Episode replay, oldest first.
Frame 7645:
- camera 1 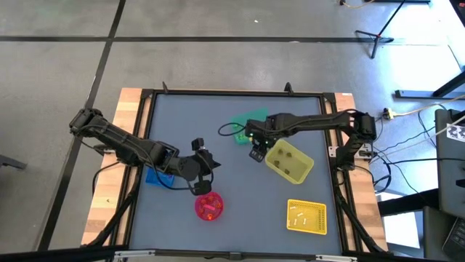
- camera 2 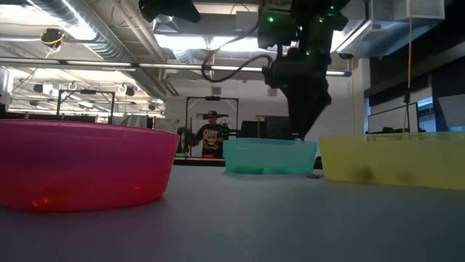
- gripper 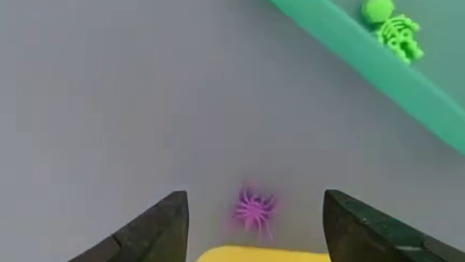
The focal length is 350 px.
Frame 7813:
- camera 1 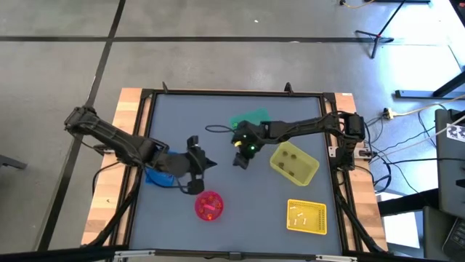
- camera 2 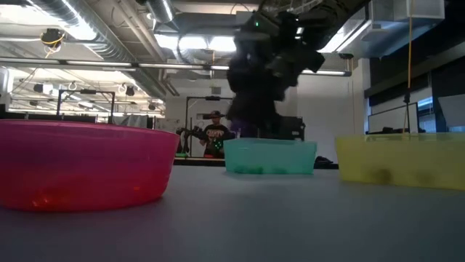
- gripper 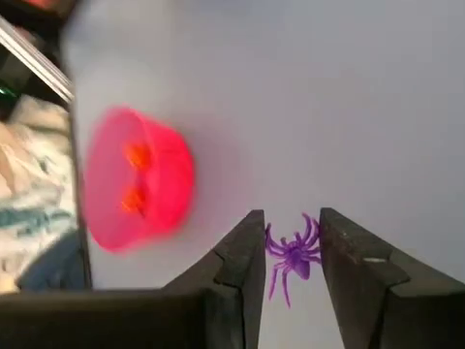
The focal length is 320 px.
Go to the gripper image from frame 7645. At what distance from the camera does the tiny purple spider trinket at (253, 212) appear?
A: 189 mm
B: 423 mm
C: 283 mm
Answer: A: 189 mm
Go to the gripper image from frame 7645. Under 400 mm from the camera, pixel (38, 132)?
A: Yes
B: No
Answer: A: Yes
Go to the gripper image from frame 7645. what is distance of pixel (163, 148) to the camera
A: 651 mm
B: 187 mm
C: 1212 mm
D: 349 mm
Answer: B: 187 mm
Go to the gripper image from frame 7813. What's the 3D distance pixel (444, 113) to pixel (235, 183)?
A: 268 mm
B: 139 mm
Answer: B: 139 mm
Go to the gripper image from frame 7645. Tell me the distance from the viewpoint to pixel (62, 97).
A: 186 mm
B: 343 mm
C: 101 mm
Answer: A: 186 mm
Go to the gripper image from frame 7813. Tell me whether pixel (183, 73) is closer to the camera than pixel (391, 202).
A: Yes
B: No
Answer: B: No
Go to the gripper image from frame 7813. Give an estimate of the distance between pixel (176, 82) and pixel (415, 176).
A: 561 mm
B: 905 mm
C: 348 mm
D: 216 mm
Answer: D: 216 mm
